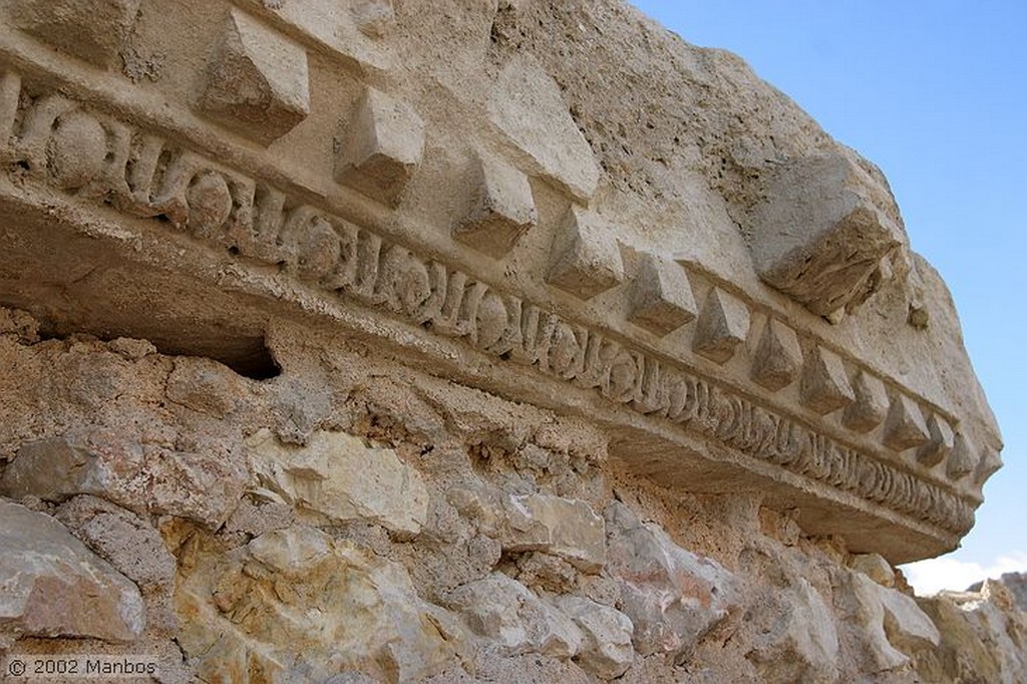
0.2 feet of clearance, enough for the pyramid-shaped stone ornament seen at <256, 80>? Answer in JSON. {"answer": false}
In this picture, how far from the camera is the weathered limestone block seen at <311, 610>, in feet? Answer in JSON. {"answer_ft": 4}
